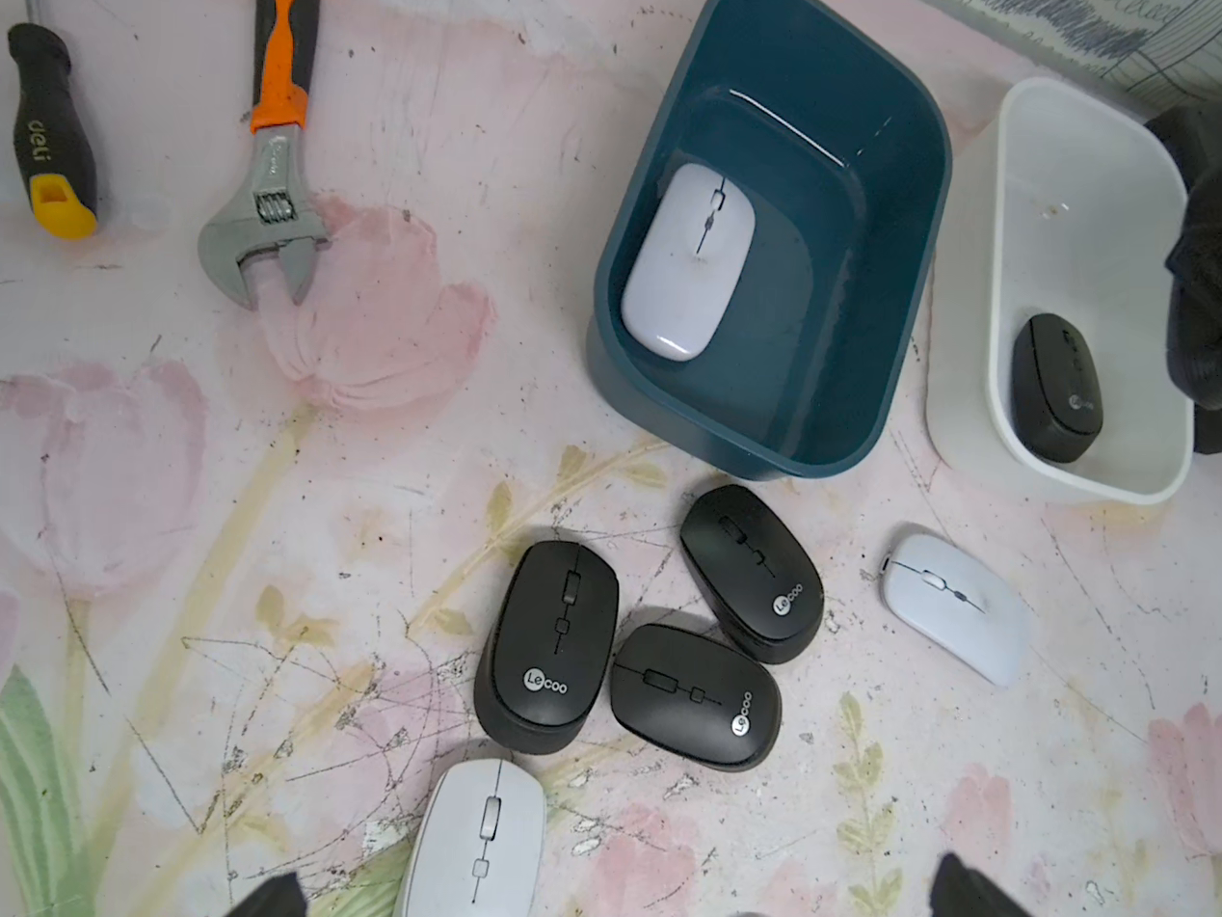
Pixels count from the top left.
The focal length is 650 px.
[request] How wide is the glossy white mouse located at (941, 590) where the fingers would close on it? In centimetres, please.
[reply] 5.6 centimetres
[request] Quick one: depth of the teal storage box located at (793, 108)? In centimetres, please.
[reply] 40.5 centimetres
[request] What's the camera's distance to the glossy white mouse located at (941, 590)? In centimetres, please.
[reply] 38.6 centimetres
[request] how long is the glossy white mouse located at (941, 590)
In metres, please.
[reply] 0.104 metres
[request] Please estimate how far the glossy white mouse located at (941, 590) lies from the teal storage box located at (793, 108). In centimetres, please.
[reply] 29.3 centimetres
